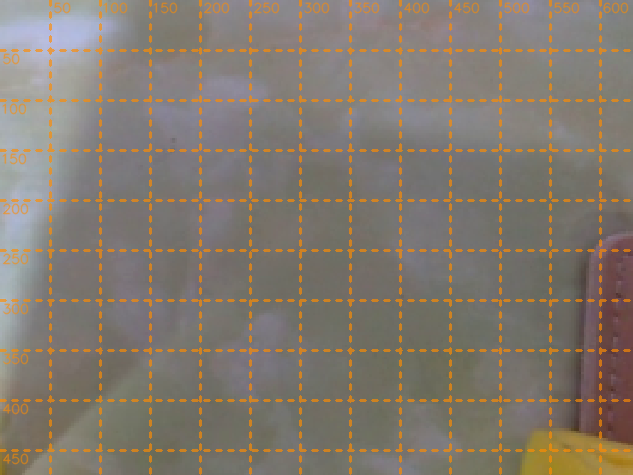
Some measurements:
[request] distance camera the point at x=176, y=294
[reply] 92 millimetres
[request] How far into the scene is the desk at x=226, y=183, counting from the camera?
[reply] 92 millimetres
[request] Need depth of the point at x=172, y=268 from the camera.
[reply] 92 millimetres
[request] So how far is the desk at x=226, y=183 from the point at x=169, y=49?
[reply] 23 millimetres
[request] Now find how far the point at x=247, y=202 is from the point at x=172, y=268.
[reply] 16 millimetres
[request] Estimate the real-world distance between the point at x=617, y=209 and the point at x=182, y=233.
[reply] 70 millimetres
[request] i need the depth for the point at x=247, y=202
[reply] 93 millimetres
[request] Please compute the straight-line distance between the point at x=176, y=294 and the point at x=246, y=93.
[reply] 34 millimetres
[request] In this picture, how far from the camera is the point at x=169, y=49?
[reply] 91 millimetres
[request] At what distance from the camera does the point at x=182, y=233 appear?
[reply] 92 millimetres
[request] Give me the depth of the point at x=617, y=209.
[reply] 98 millimetres
